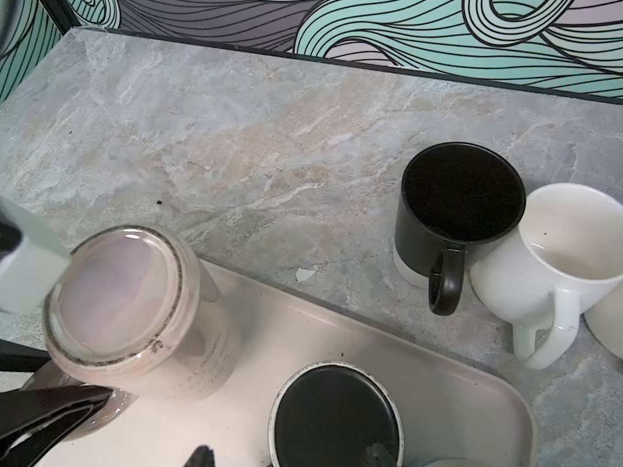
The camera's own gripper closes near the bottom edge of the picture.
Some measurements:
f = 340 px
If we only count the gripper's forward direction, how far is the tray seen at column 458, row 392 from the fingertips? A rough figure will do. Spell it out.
one hundred fifty-eight millimetres
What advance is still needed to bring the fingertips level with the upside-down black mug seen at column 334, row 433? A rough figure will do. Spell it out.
eighty millimetres
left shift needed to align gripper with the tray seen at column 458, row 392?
no
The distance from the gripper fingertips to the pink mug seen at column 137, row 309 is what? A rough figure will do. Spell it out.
one hundred twelve millimetres
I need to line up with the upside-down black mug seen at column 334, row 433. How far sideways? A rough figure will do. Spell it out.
right thirty millimetres
